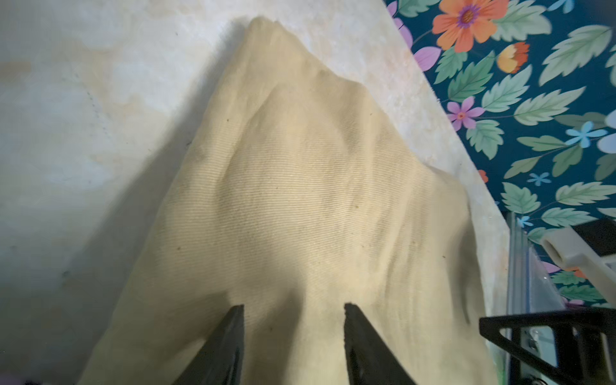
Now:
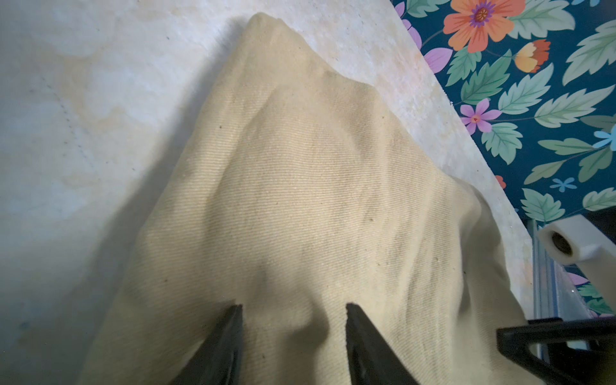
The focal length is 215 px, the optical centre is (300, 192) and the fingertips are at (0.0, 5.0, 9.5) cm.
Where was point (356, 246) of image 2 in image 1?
[344, 229]
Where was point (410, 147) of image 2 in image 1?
[395, 142]
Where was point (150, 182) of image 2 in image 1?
[163, 161]
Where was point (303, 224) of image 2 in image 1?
[298, 207]
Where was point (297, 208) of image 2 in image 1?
[293, 193]
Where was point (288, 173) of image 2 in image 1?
[286, 162]
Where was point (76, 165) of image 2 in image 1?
[101, 144]
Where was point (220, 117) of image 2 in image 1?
[227, 112]
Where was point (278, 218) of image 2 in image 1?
[279, 200]
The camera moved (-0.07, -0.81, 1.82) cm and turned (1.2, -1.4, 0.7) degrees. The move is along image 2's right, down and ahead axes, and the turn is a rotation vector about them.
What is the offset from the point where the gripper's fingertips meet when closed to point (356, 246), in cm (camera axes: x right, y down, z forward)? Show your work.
In image 1: (344, 229)
Lens distortion: small, but non-square pixels can throw off triangulation
Depth by eye ≈ 13.7 cm
Right of the camera ≈ 3.6 cm
Down from the camera ≈ 3.2 cm
Offset = (right, down, depth) − fingertips = (3.6, 3.2, 13.7) − (0.0, 5.0, 9.5) = (3.6, -1.8, 4.2) cm
Between the fingers? no
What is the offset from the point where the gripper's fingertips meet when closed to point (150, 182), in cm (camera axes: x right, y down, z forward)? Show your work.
In image 1: (163, 161)
Lens distortion: small
Without the rotation = (163, 161) rotated by (-1.2, 1.4, -0.7) degrees = (170, 168)
Disparity in x = 170 − 150 = 20 px
Pixels from centre = 170 − 300 = -130 px
Depth = (focal length × move right − pixels from centre × move ahead) / disparity = (215 × (-0.07) − (-130) × 1.82) / 20 = (-15.05 − (-236.6)) / 20 = 221.55 / 20 = 11.1 cm
Right of the camera = (x − centre x) × depth / focal length = (150 − 300) × 11.1 / 215 = -7.7 cm
Down from the camera = (y − centre y) × depth / focal length = (182 − 192) × 11.1 / 215 = -0.5 cm
Offset = (right, down, depth) − fingertips = (-7.7, -0.5, 11.1) − (0.0, 5.0, 9.5) = (-7.7, -5.5, 1.6) cm
Between the fingers? no
